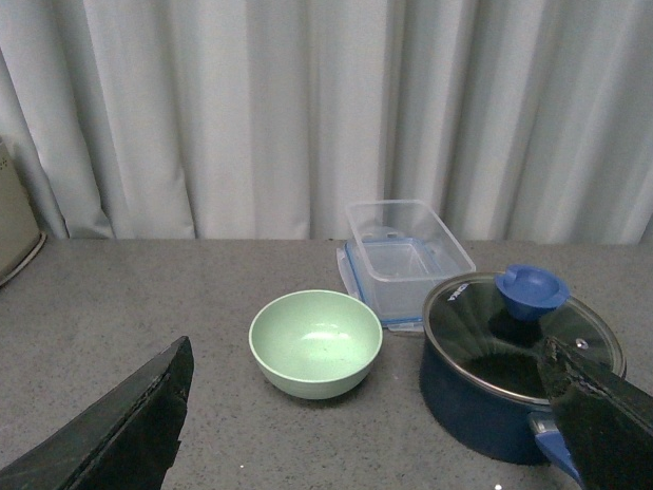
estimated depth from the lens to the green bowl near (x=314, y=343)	48.3 cm
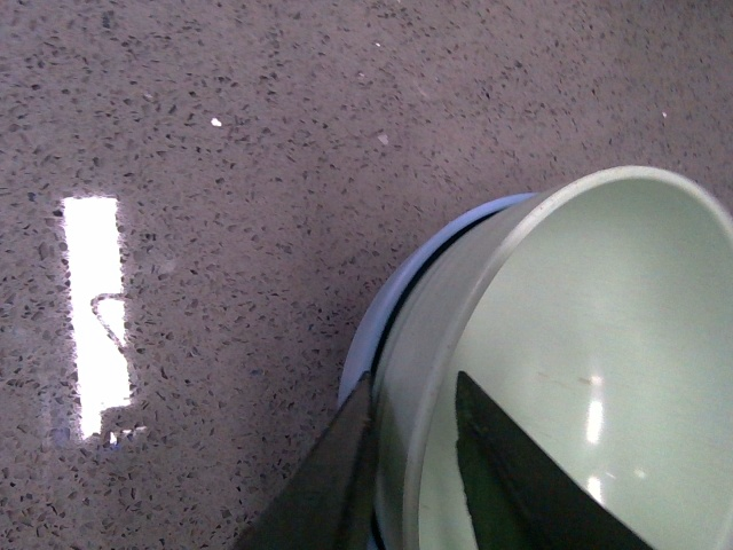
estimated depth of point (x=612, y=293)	16.1 cm
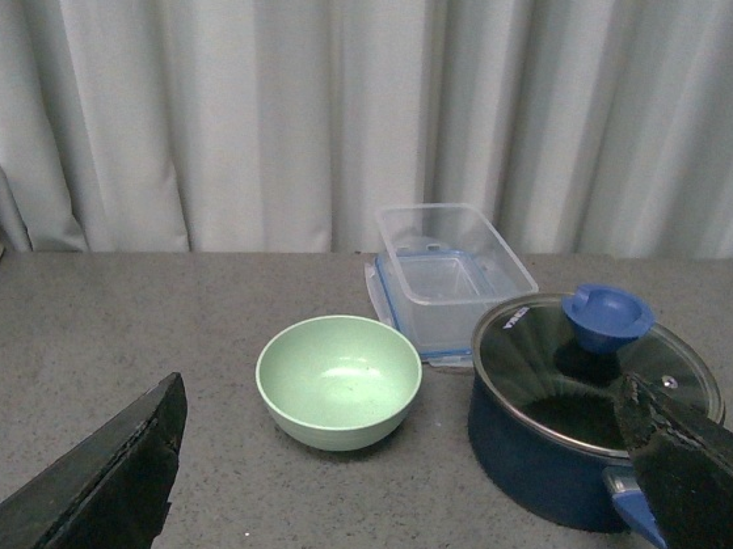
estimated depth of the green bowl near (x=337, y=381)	48.6 cm
